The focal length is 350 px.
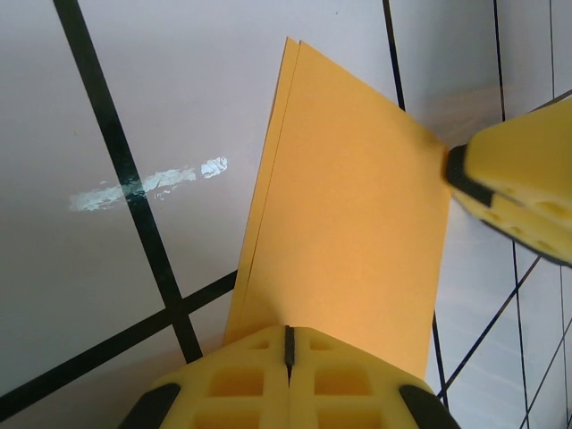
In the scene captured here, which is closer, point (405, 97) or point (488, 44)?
point (405, 97)

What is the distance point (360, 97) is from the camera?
11.3cm

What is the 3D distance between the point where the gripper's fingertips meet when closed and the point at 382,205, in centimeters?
5.8

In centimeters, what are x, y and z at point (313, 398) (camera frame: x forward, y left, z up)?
(5.9, -0.5, -3.1)

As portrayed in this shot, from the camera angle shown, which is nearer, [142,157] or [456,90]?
[142,157]

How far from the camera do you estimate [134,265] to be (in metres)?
0.071

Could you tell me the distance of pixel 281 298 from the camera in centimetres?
9.5

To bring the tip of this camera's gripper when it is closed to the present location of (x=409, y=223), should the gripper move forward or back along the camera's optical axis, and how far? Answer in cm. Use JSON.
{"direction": "forward", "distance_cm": 4.2}

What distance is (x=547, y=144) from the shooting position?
0.100 metres

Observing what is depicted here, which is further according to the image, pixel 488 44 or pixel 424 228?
pixel 488 44

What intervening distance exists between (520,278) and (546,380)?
0.117m

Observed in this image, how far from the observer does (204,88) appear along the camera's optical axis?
0.078m

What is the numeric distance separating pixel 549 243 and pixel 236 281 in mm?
127

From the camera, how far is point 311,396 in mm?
60

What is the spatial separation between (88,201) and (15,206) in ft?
0.036

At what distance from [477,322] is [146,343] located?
6.80 inches

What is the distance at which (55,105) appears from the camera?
0.061 meters

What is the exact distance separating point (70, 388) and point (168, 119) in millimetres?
55

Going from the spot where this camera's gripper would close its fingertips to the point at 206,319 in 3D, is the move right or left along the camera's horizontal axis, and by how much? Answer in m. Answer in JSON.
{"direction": "left", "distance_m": 0.019}

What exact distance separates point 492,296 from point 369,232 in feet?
0.397

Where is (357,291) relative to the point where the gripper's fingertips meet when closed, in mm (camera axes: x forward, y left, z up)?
(23, -23, 9)

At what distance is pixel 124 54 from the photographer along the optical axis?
0.221 ft

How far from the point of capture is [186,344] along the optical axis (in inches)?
3.10

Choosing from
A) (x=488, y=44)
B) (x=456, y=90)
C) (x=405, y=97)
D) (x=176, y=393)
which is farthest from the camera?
(x=488, y=44)

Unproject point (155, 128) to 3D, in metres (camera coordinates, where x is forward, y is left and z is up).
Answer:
(0.072, 0.026, 0.018)

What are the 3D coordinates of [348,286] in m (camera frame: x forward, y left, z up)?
(0.113, -0.020, -0.022)

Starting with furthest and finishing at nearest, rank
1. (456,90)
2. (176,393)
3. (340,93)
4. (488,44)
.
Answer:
(488,44) → (456,90) → (340,93) → (176,393)
